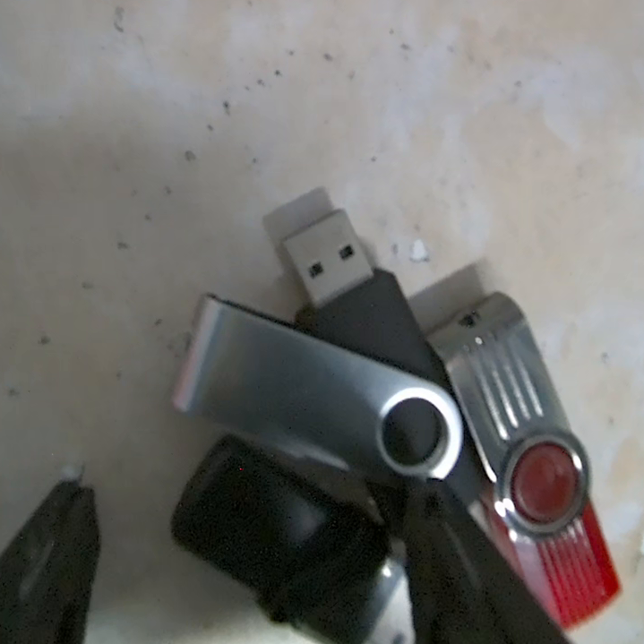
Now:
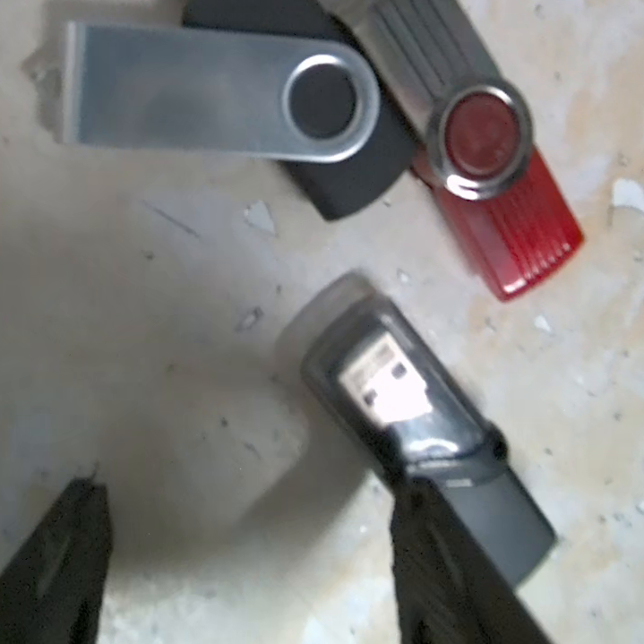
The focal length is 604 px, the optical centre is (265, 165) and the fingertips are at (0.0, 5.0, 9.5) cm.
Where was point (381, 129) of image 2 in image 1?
[458, 463]
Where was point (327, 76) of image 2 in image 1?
[420, 409]
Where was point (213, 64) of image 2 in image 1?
[324, 373]
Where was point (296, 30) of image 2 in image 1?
[399, 360]
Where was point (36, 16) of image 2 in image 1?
[172, 271]
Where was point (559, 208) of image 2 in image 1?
[602, 561]
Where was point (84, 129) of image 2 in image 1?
[199, 399]
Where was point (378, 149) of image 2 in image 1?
[448, 478]
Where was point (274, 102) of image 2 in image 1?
[370, 421]
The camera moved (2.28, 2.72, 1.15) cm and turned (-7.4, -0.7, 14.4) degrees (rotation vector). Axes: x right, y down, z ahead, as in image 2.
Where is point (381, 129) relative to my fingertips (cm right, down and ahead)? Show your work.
In image 1: (458, 463)
Lens distortion: small, but non-square pixels can throw off triangulation
Depth by eye ≈ 9.0 cm
Right of the camera = (x - centre x) * depth / focal length = (381 - 265) * 9.0 / 604 = 1.7 cm
Down from the camera = (y - centre y) * depth / focal length = (129 - 165) * 9.0 / 604 = -0.5 cm
From the fingertips = (right, down, depth) - fingertips = (1.7, -0.5, 9.0) - (0.0, 5.0, 9.5) = (1.7, -5.5, -0.5) cm
Would the fingertips close on that exact spot? no
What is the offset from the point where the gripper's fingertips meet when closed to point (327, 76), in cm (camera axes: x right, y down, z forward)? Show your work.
In image 1: (420, 409)
Lens distortion: small, but non-square pixels can throw off triangulation
Depth by eye ≈ 8.7 cm
Right of the camera = (x - centre x) * depth / focal length = (327 - 265) * 8.7 / 604 = 0.9 cm
Down from the camera = (y - centre y) * depth / focal length = (76 - 165) * 8.7 / 604 = -1.3 cm
From the fingertips = (right, down, depth) - fingertips = (0.9, -1.3, 8.7) - (0.0, 5.0, 9.5) = (0.9, -6.3, -0.8) cm
Would the fingertips close on that exact spot? no
